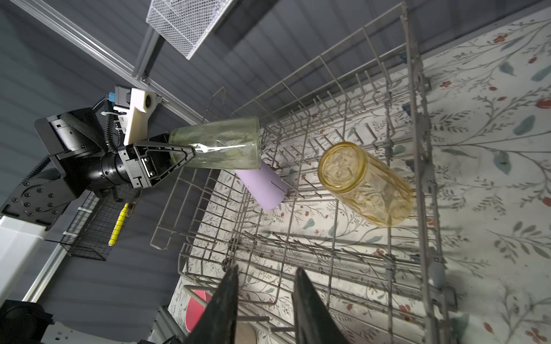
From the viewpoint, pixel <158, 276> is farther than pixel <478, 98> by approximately 468 mm.
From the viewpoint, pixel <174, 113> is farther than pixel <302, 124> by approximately 270 mm.
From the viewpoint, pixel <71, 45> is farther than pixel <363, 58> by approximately 187 mm.
